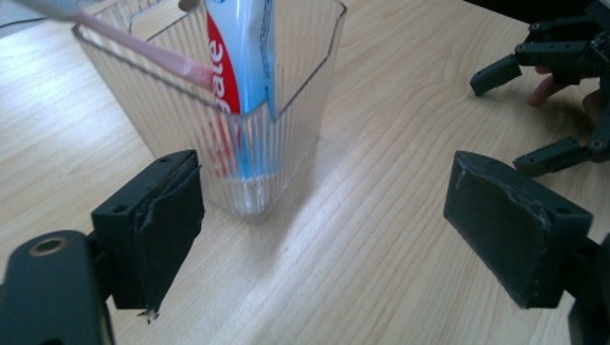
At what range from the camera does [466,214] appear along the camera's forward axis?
0.288 ft

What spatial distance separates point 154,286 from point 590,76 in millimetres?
333

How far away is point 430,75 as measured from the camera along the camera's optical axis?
1.041ft

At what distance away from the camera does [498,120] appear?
0.929 ft

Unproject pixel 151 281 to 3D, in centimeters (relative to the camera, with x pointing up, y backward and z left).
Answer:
(-2.5, -7.0, 3.4)

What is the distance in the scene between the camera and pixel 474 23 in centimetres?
38.6

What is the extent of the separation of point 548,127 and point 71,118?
1.370ft

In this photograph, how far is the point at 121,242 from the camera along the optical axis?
0.215ft

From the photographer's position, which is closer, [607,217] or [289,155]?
[289,155]

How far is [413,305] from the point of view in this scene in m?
0.184

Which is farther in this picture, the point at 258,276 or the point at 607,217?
the point at 607,217

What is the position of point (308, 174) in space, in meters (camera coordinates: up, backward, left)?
(-0.002, -0.236, -0.004)

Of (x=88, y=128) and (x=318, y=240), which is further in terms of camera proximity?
(x=88, y=128)

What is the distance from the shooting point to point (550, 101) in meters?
0.302

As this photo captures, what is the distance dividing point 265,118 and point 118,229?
100 mm

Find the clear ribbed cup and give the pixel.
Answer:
[252, 144]

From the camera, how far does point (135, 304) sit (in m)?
0.069
